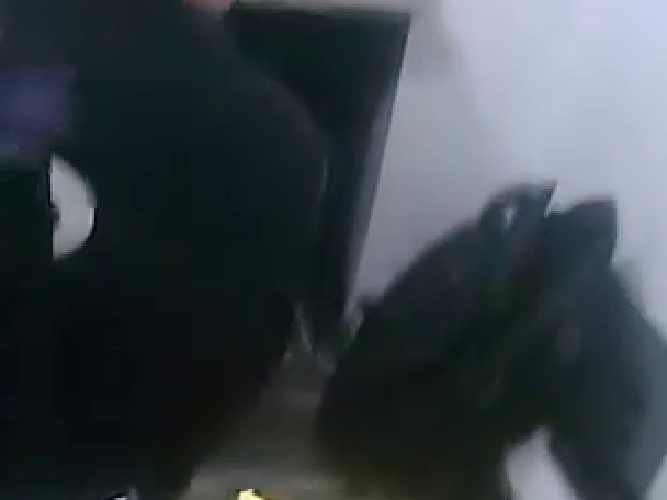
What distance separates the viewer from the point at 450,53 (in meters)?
1.57

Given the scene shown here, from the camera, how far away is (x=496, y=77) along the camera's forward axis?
1.57 metres

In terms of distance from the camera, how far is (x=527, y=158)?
1.55 m

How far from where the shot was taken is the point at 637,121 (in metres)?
1.29

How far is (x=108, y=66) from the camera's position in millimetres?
468

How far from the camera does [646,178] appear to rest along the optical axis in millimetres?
1267

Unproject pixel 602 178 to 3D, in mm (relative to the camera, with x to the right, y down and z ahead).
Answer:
(347, -90, 1356)

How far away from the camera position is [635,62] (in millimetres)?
1302

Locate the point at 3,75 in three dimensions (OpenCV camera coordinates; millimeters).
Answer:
(-150, -79, 449)

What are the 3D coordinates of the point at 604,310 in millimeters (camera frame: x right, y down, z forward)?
(342, 78, 1308)

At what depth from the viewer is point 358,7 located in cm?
150.0

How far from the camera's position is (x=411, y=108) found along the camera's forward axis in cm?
161.3
